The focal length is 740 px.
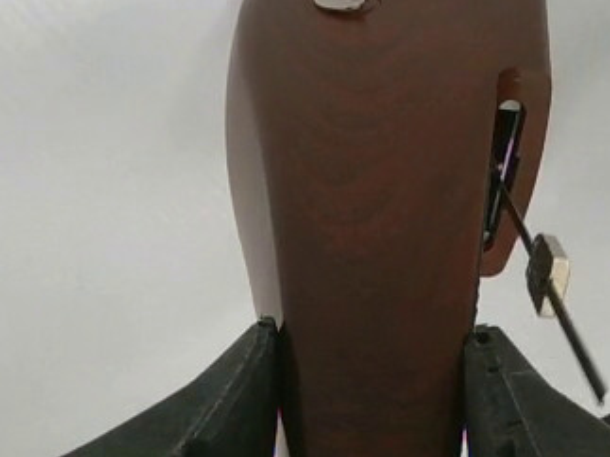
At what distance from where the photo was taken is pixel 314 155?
0.536ft

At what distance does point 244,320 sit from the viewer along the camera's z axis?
367mm

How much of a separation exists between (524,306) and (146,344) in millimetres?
188

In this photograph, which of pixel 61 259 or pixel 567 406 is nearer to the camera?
pixel 567 406

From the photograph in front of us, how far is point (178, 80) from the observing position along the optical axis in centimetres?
29.5

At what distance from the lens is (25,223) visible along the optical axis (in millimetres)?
344

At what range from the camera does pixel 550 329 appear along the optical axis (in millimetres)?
353

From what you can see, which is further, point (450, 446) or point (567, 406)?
point (450, 446)

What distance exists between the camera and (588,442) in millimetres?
80

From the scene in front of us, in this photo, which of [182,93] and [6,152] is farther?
[6,152]

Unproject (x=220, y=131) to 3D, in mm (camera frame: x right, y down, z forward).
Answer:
(-33, -39, 307)

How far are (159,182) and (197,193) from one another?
16 mm

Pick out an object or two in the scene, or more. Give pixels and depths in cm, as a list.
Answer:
- brown metronome block (372, 201): 15.4 cm

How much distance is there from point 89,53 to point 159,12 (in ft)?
0.109

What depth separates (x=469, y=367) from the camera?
11.7cm

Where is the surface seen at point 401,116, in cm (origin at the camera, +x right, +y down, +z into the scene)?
(2.3, -2.6, 17.1)

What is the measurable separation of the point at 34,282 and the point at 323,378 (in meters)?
0.263

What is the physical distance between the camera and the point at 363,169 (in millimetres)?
160
